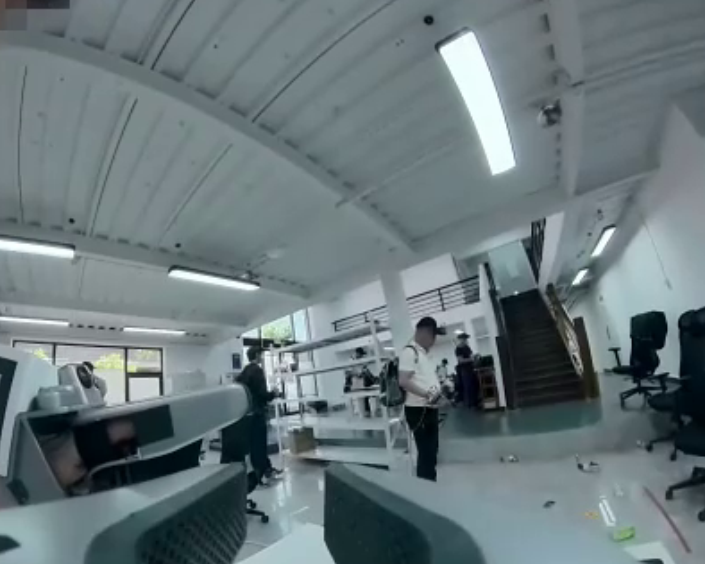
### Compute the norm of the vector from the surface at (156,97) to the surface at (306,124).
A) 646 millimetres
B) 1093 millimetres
B)

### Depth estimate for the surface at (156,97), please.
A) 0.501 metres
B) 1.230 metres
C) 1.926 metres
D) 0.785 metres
B)

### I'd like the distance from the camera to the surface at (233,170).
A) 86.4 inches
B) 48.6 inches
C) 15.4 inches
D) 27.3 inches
A)

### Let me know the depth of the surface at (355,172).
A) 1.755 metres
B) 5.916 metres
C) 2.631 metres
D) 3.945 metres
C)

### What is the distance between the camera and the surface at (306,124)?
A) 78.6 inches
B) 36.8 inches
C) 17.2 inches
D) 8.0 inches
A)

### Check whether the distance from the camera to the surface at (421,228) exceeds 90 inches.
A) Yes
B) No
A)

